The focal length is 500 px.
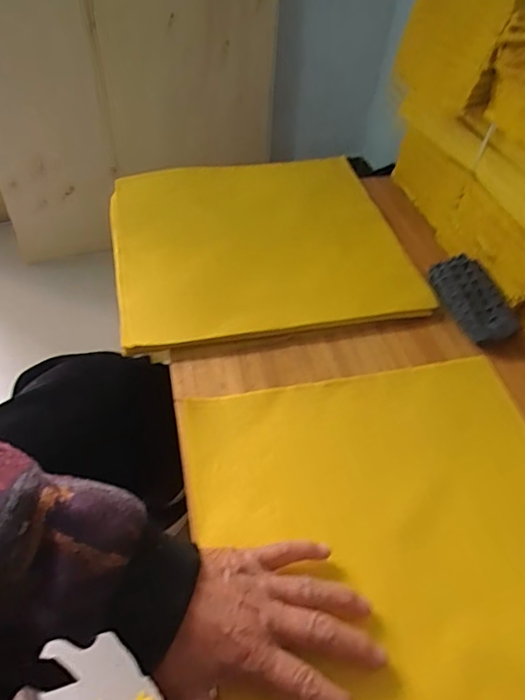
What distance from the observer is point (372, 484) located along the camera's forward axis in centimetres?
41.4

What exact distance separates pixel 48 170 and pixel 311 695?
1.047 meters

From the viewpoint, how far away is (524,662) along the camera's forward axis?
1.130 ft

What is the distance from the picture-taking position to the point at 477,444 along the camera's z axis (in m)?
0.438

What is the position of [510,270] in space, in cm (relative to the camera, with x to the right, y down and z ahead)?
(26.2, -8.5, 52.9)

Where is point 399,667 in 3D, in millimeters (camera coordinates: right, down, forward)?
(88, 203, 338)

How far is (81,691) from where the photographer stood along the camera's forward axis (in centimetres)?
69.8

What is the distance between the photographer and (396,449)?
432 mm

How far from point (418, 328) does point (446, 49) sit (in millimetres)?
301

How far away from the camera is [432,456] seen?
1.410 feet

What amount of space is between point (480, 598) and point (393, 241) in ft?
1.217

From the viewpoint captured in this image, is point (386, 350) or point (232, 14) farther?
point (232, 14)

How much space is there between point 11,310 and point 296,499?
1.078 m

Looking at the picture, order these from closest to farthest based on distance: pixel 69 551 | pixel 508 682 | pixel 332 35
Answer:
pixel 69 551
pixel 508 682
pixel 332 35

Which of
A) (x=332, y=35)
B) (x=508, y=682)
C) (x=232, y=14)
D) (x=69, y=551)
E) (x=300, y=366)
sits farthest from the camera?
(x=332, y=35)

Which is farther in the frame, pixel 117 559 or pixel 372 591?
pixel 372 591

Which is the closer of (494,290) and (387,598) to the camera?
(387,598)

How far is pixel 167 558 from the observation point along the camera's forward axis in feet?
1.048

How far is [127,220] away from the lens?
0.574 m

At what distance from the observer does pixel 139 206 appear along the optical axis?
0.591 meters

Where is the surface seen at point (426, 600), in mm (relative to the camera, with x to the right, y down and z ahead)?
(115, 175, 367)

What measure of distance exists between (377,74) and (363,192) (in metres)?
0.817

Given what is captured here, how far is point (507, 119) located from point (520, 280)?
0.161 metres
